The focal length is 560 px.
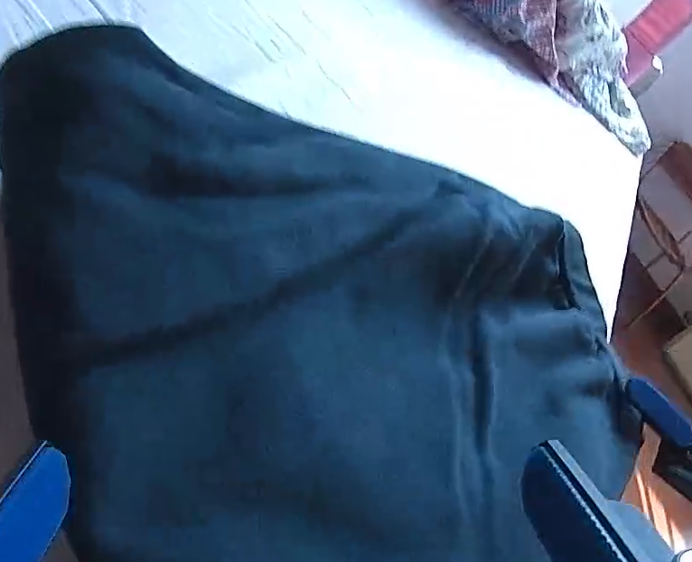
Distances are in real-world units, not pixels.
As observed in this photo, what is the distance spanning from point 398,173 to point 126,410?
0.565 feet

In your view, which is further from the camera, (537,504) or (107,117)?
(107,117)

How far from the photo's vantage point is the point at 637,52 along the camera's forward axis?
49.82 inches

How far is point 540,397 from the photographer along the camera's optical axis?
26.4cm

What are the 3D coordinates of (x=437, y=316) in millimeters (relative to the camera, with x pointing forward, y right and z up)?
(248, 41, -16)

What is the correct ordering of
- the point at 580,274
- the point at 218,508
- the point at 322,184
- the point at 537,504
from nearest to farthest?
the point at 537,504
the point at 218,508
the point at 322,184
the point at 580,274

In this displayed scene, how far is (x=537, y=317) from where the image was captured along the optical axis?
11.65 inches

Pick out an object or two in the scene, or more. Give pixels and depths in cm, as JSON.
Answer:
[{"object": "dark pants", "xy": [294, 373], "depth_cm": 18.1}]

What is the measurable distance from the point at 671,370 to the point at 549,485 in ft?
7.249

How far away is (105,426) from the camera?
0.137 m

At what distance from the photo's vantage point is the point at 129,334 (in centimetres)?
15.1

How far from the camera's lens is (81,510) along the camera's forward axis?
124mm

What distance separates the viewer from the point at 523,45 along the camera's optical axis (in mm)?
874

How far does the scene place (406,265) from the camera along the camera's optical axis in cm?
24.2

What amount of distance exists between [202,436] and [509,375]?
159 mm

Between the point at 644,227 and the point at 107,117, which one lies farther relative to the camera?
the point at 644,227

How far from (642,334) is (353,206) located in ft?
6.702

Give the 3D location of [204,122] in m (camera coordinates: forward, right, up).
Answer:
(0.200, -0.052, 0.060)
